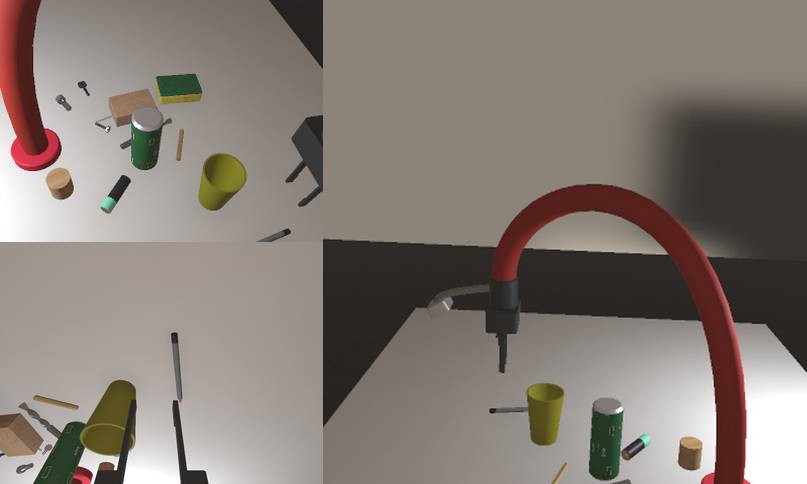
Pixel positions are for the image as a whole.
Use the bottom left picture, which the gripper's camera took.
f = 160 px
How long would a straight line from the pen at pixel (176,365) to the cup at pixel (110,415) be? around 0.121 m
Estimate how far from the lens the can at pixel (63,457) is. around 0.276 m
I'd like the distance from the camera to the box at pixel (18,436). around 0.314 m
